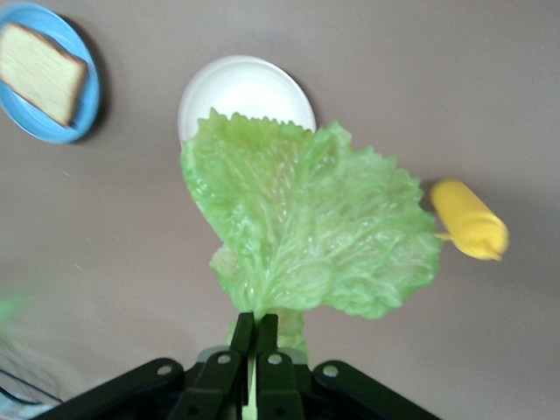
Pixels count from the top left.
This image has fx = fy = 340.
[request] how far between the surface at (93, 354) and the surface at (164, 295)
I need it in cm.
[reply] 28.0 centimetres
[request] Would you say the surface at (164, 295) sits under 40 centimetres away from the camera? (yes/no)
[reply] No
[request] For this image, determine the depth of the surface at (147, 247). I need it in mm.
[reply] 617 millimetres
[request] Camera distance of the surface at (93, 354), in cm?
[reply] 75.5 centimetres
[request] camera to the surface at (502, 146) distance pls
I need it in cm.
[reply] 42.8 centimetres
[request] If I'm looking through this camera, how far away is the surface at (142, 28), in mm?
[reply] 484 millimetres
